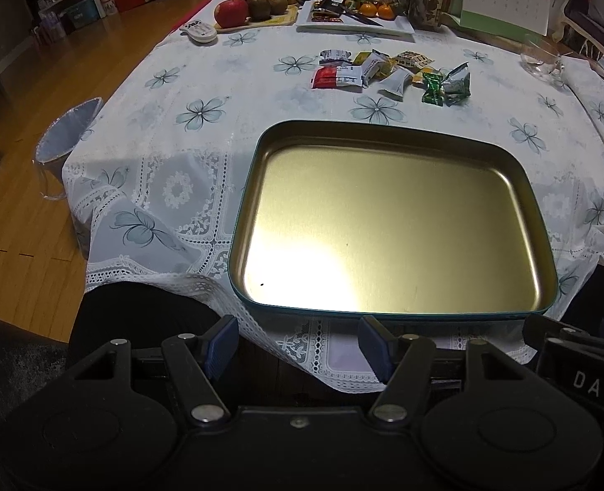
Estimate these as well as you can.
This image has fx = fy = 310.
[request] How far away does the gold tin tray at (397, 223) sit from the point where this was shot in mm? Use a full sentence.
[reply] The distance from the camera to the gold tin tray at (397, 223) is 295 mm.
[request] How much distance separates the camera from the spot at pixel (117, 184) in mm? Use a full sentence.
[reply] The spot at pixel (117, 184) sits 383 mm from the camera.
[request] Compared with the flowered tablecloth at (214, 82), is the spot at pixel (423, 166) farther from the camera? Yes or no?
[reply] no
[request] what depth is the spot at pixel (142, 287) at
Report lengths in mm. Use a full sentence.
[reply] Along the camera's viewing axis, the spot at pixel (142, 287) is 200 mm out.
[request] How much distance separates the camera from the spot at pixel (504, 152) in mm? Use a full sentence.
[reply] From where the picture was taken, the spot at pixel (504, 152) is about 302 mm away.
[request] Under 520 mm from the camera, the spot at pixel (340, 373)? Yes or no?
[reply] yes
